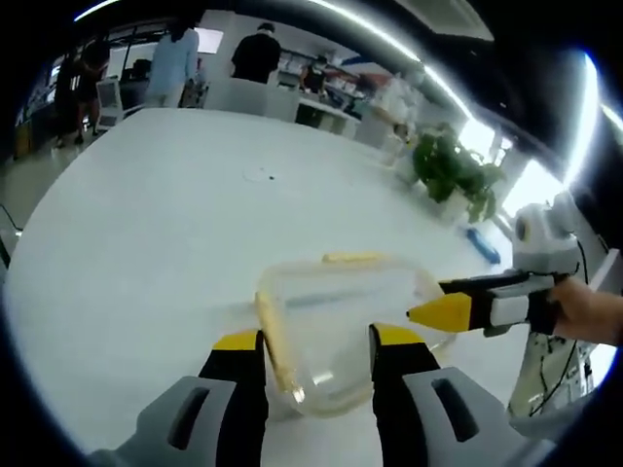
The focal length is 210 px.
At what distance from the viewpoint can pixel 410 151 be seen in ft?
2.296

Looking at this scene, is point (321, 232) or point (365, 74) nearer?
point (321, 232)

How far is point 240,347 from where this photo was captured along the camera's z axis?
80mm

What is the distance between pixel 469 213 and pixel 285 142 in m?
0.691

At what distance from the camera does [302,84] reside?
10.819ft

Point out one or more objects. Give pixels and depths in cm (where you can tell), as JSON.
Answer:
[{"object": "clear plastic food container", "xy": [336, 317]}, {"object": "potted plant", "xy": [452, 165], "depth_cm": 51.0}, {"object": "white table", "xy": [147, 243], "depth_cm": 17.5}]

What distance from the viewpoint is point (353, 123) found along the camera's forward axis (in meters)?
2.729

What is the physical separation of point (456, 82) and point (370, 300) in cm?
514.5

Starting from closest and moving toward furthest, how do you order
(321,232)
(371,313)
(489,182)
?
(371,313) < (321,232) < (489,182)

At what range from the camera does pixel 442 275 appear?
0.345 meters

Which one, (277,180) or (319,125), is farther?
(319,125)

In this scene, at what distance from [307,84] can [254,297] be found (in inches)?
170.12

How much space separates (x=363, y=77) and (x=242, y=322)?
513.5 centimetres

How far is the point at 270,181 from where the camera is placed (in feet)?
1.205

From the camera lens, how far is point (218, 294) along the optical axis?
0.176 meters

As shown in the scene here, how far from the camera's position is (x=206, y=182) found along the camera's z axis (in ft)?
0.977

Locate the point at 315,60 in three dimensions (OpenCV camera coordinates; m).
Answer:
(-0.040, -3.773, 3.333)

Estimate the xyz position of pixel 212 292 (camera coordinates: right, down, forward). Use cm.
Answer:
(-10.1, 5.6, 17.4)
